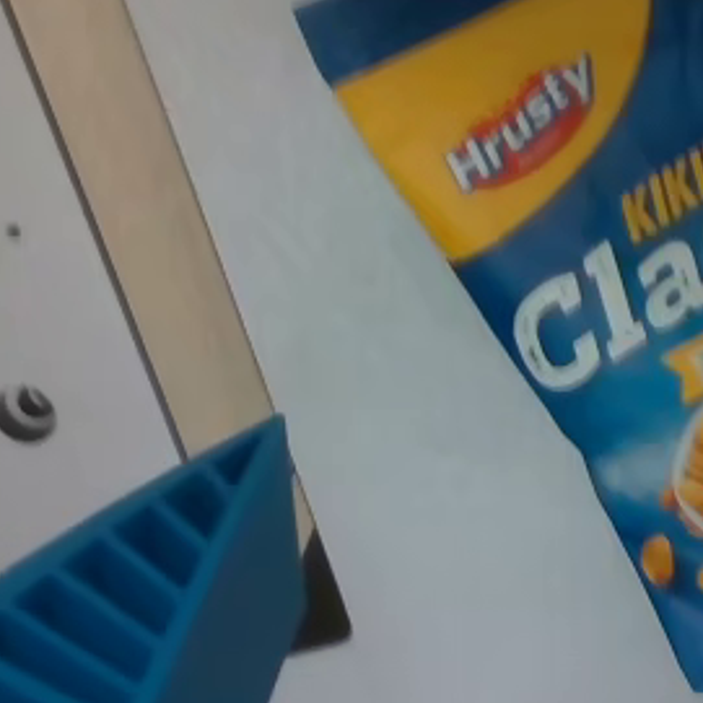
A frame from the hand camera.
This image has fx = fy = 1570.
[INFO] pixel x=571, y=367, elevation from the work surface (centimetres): 3.0
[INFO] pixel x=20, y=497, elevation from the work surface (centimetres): 0.0
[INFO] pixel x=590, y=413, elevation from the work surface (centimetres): 2.8
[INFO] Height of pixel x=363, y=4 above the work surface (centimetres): 3.3
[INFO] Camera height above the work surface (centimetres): 42.9
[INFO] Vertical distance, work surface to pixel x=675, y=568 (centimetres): 1.7
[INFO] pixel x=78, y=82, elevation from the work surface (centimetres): 0.0
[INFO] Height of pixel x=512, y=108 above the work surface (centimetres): 3.3
